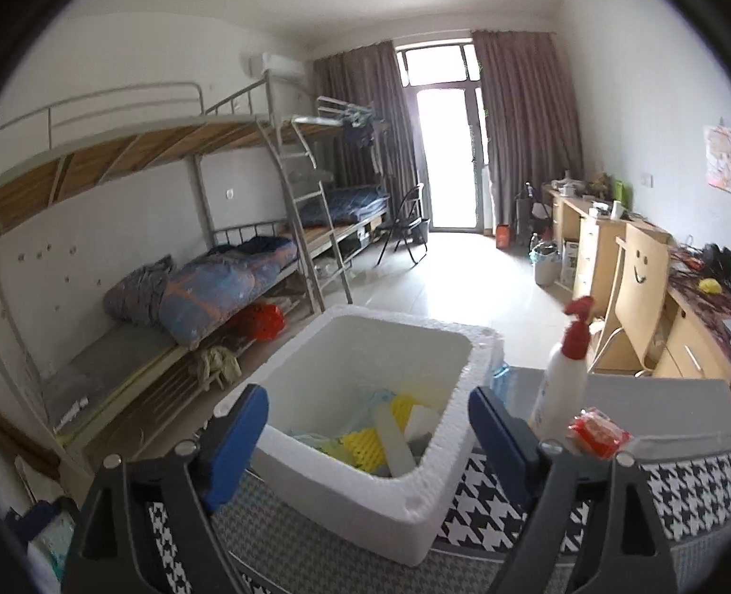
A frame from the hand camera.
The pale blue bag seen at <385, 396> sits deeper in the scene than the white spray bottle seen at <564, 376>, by 0.09m.
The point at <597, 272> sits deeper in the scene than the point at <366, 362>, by 0.97m.
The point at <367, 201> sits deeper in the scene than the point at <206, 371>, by 1.79m.
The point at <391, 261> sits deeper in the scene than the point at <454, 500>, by 2.74m.
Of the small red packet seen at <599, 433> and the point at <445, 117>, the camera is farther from the point at <445, 117>.
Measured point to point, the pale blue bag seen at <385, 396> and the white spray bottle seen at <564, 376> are 0.18m apart.
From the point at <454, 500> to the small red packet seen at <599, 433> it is 0.19m.
